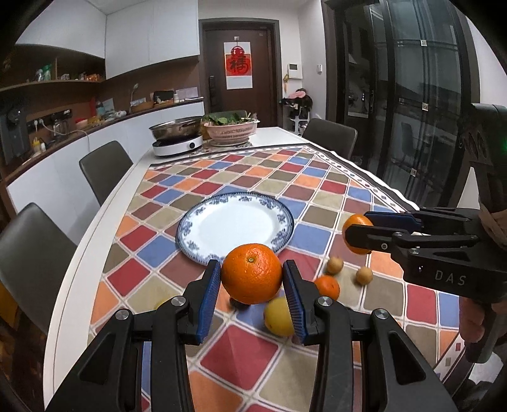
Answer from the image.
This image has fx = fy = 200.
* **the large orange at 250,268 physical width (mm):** 36
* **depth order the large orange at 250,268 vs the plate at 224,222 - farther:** plate
